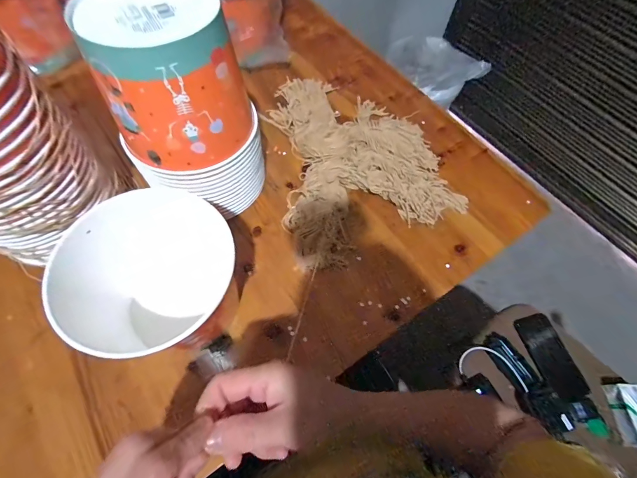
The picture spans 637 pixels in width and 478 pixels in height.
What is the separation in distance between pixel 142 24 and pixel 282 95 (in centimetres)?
32.9

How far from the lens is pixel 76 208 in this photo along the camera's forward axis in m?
0.379

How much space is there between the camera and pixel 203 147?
34.5 centimetres

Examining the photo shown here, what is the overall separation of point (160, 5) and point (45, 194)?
0.745 ft

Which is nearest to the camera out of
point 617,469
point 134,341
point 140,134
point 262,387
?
point 262,387

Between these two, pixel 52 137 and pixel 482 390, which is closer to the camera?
pixel 52 137

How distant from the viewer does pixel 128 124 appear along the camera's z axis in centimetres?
31.9

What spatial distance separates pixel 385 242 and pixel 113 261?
0.343 meters

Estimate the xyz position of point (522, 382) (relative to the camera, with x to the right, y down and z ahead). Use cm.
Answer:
(41.6, 29.2, 64.6)

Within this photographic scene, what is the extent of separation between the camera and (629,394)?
62.1 centimetres

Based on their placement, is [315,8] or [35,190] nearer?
[35,190]

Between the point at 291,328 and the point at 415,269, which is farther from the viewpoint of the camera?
the point at 415,269

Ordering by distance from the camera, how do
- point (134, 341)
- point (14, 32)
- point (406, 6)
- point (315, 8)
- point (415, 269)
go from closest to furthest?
point (134, 341) → point (415, 269) → point (14, 32) → point (315, 8) → point (406, 6)

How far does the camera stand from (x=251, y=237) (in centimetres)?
45.3

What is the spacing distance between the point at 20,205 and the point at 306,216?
1.011ft

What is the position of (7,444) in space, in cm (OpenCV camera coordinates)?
(-32.4, 21.3, 33.0)

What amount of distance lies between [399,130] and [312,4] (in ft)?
1.505

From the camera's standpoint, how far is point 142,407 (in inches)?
14.05

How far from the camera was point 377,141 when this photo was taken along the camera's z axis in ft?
1.712

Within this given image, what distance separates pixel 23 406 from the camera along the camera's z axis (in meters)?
0.347

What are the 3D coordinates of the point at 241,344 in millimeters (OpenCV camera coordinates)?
(-95, 130, 393)

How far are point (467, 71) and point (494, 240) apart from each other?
2.926ft

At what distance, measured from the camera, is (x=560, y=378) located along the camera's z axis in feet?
2.134
